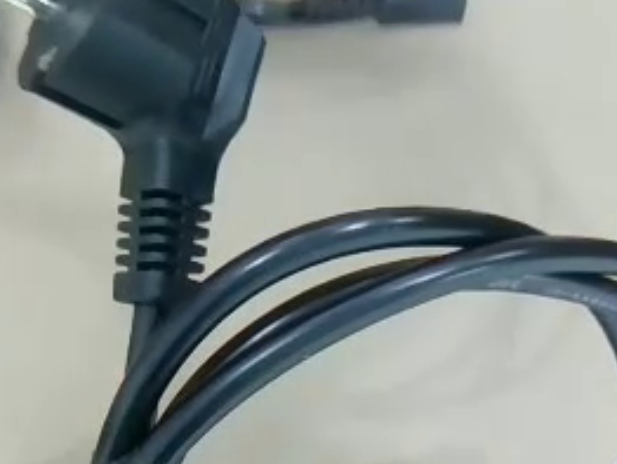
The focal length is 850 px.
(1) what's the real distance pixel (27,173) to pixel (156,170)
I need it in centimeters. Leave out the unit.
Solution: 17.9
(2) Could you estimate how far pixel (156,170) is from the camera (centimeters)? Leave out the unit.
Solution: 14.4
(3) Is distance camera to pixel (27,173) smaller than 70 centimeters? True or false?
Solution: True.
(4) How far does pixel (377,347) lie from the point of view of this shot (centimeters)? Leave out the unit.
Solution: 34.5
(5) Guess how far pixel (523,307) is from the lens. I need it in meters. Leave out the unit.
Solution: 0.352
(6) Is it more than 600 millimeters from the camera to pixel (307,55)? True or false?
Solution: False.
